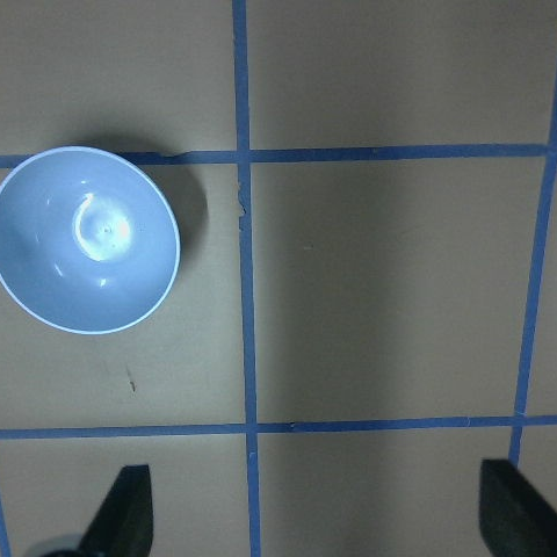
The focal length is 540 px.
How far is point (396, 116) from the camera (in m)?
0.411
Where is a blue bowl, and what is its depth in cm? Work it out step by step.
Position in the image: (82, 231)
Edges: (83, 147), (83, 333)
Apparent size = 333 − 147 = 186 px
Physical size ≈ 13.5 cm
Distance = focal length × physical size ÷ apparent size = 540 × 13.5 ÷ 186 = 39.2 cm
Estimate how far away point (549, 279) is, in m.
0.449
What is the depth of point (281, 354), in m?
0.466
